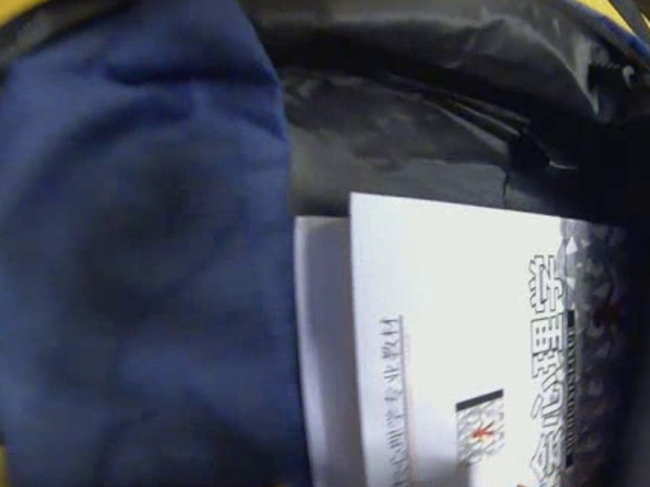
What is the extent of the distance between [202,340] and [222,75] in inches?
3.37

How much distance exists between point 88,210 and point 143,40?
0.180ft

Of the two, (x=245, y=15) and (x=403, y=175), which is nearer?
(x=245, y=15)

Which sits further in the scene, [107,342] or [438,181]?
[438,181]

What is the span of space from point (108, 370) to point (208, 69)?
98 mm

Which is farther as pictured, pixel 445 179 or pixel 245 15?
pixel 445 179

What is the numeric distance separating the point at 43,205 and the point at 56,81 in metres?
0.040

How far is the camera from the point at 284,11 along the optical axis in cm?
13.2

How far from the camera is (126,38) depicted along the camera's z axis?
0.386 ft

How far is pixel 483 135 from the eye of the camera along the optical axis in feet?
0.576

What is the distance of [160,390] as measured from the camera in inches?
4.92

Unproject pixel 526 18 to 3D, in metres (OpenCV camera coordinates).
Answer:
(0.065, -0.093, 0.143)

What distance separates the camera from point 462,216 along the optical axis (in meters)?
0.132

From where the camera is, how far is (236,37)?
124 millimetres

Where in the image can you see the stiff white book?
[439, 390]

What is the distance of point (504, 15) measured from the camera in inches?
5.51

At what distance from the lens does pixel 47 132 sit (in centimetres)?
11.3

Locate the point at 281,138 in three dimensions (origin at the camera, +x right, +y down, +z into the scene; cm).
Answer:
(-1.4, -3.6, 14.3)
